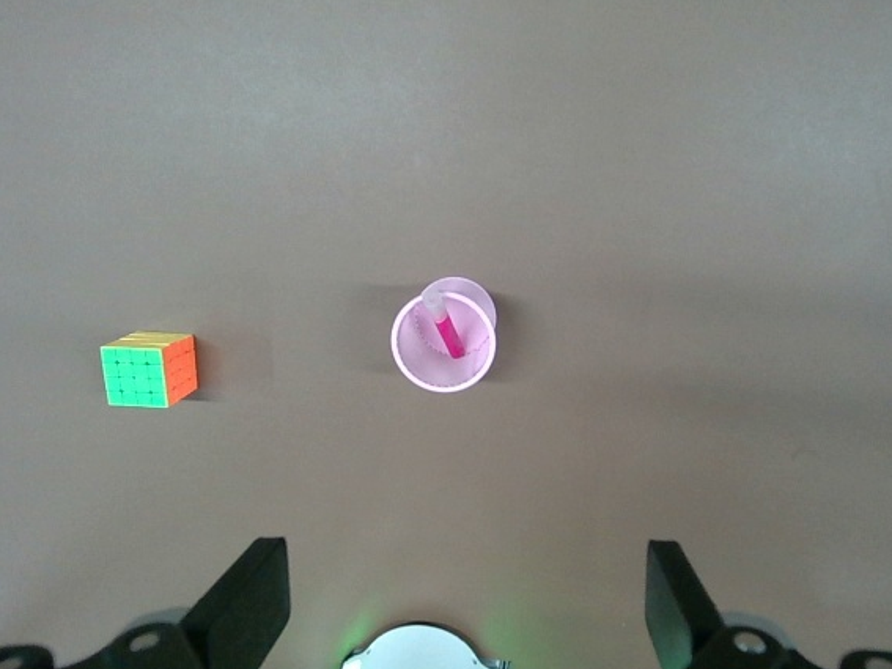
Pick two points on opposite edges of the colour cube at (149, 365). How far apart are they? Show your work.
Actual size: about 7.7 cm
Opposite edges: (149, 332), (149, 406)
Size in pixels = 406 - 332 = 74 px
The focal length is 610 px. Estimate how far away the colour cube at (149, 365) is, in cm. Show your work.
Distance from the camera = focal length * actual size / size in pixels = 610 * 7.7 / 74 = 63.5 cm
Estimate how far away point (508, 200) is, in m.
0.59
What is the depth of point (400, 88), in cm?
56.7
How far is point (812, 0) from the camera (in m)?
0.54
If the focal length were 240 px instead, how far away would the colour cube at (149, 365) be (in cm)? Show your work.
Distance from the camera = focal length * actual size / size in pixels = 240 * 7.7 / 74 = 25.0 cm
